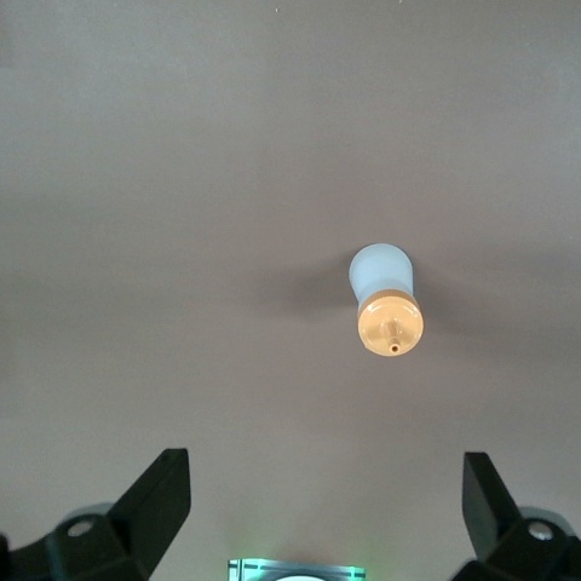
How far do the fingertips need to slide left or right to match up with the sauce bottle at pixel x=384, y=304?
Answer: The side-to-side move that centers the gripper on the sauce bottle at pixel x=384, y=304 is 3.1 cm to the right.
would 40 cm of forward travel leave the gripper short of the sauce bottle at pixel x=384, y=304
Answer: No.
